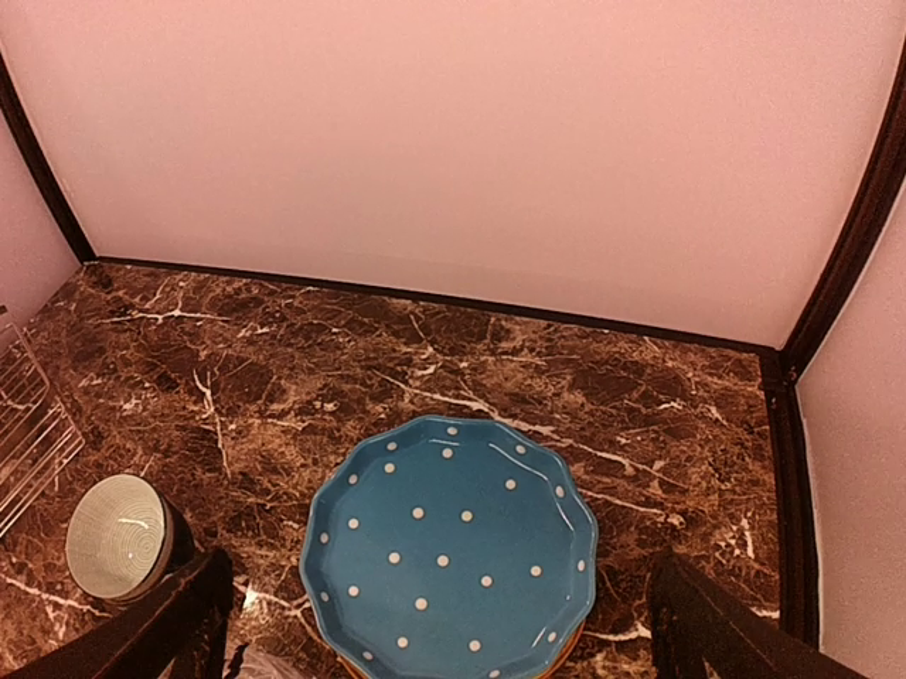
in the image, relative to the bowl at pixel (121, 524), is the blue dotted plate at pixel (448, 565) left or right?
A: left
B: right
B
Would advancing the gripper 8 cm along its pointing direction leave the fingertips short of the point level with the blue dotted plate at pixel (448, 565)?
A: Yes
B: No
A
